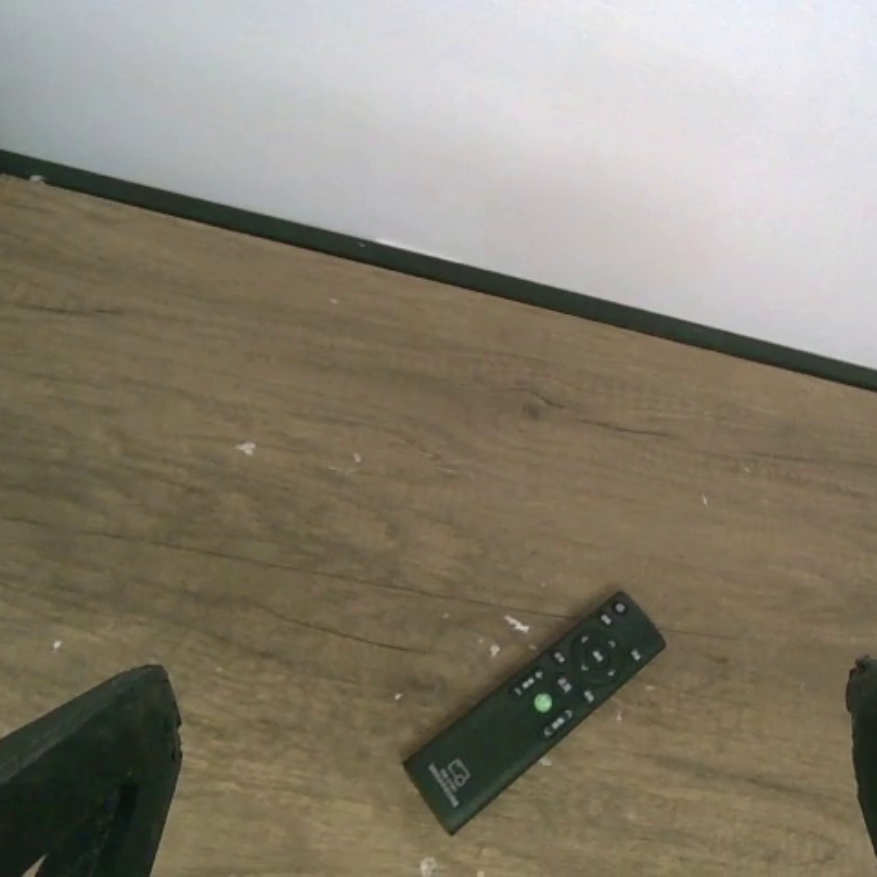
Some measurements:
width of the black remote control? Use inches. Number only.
1.5

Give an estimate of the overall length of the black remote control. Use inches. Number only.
5.9

